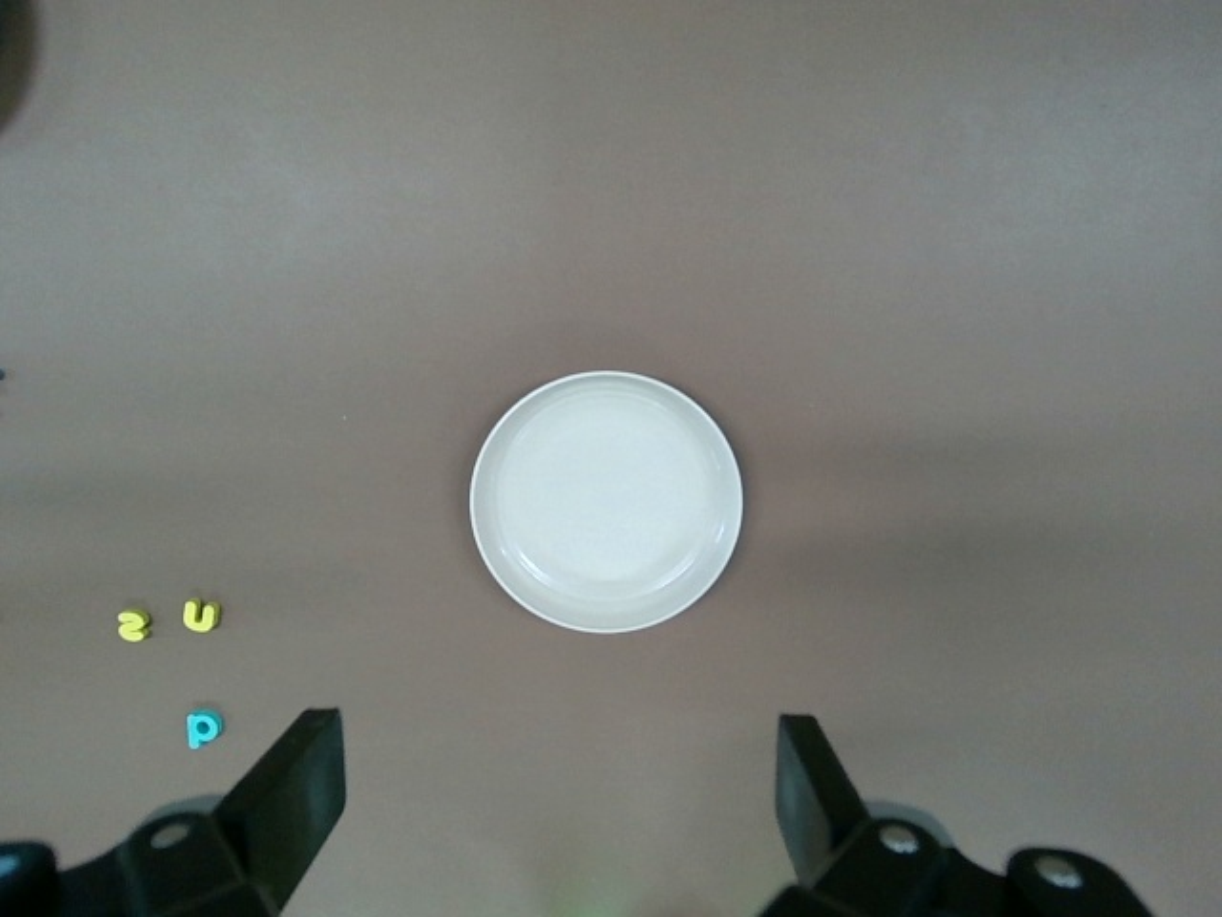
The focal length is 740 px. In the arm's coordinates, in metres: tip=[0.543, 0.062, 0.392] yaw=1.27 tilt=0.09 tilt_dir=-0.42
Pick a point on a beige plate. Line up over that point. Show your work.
Beige plate: pixel (606, 503)
Spot straight below the gripper: (601, 434)
Error right in the picture ≈ 0.003 m
Error up in the picture ≈ -0.054 m
Picture right, in the arm's axes = (cos(yaw), sin(yaw)) = (cos(1.27), sin(1.27)) = (0.296, 0.955)
Picture up, in the arm's axes = (-sin(yaw), cos(yaw)) = (-0.955, 0.296)
Move = error right · picture right + error up · picture up = 0.003 · (0.296, 0.955) + (-0.054) · (-0.955, 0.296) = (0.052, -0.013) m
New position = tip + move = (0.543, 0.062) + (0.052, -0.013) = (0.595, 0.049) m
Length of the move = √(0.052² + (-0.013)²) = 0.054 m
Lined up already (within 0.02 m)? 0.054 ≥ 0.02, so no
